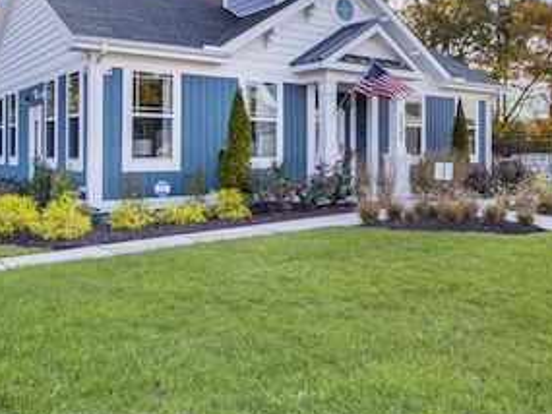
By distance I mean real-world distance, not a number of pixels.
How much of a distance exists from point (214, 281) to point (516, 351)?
10.1ft

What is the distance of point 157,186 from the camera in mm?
11033

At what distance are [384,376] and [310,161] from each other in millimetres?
9200

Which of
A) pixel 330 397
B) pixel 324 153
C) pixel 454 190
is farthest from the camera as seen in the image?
pixel 324 153

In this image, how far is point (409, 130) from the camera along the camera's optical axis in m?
14.1

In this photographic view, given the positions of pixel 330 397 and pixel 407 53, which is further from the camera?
pixel 407 53

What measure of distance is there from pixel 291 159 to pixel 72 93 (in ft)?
14.1

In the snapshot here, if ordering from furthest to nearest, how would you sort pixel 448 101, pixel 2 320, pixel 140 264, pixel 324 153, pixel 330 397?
1. pixel 448 101
2. pixel 324 153
3. pixel 140 264
4. pixel 2 320
5. pixel 330 397

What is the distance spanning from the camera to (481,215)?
32.1ft

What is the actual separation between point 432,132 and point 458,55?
54.3 feet

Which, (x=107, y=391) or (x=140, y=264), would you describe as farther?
(x=140, y=264)

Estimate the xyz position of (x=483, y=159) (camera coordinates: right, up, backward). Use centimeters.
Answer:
(578, 131, -1546)

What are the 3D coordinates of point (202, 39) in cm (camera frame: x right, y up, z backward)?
(-142, 338, -1186)

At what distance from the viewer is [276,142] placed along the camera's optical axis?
1232cm

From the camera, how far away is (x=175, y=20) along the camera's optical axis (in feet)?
41.5

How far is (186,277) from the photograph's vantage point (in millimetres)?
6157

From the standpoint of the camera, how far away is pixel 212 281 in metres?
5.95

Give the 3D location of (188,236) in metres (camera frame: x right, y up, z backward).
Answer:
(-1.20, -0.40, -9.04)

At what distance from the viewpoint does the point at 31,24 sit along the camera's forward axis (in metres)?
13.8

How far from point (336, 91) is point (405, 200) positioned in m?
2.80

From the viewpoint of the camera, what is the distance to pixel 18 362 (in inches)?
162

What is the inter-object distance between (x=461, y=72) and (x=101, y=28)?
9.43 m
